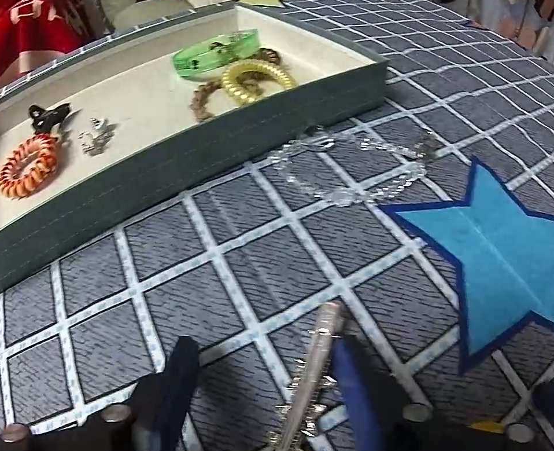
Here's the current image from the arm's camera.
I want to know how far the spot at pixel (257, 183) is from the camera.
Approximately 18.6 centimetres
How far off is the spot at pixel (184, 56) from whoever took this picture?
Approximately 27.7 centimetres
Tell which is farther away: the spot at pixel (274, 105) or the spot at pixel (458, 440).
The spot at pixel (274, 105)
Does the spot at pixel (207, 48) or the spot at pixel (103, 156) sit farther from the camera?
The spot at pixel (207, 48)
